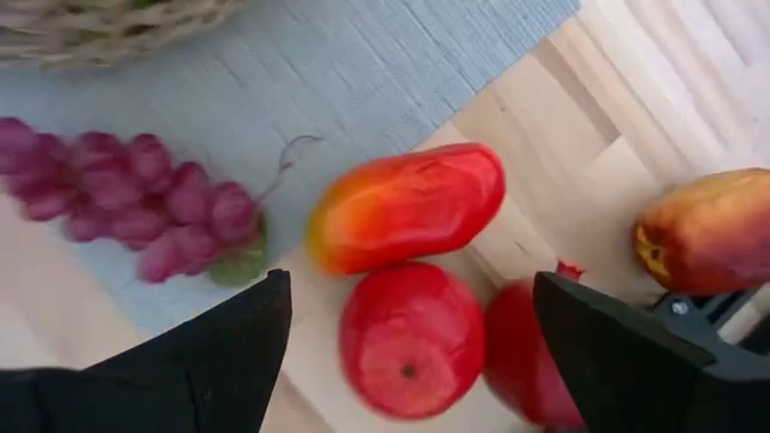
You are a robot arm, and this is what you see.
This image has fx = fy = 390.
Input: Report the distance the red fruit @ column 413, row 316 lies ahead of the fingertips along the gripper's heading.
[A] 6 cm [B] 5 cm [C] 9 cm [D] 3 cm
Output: A
